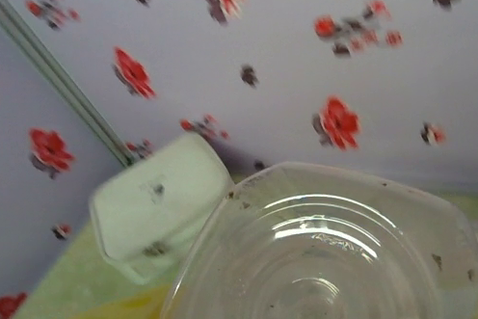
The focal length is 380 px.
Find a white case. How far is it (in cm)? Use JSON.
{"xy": [149, 210], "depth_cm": 67.0}
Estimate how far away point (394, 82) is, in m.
0.552
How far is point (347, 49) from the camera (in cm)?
54.0
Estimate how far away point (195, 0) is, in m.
0.570
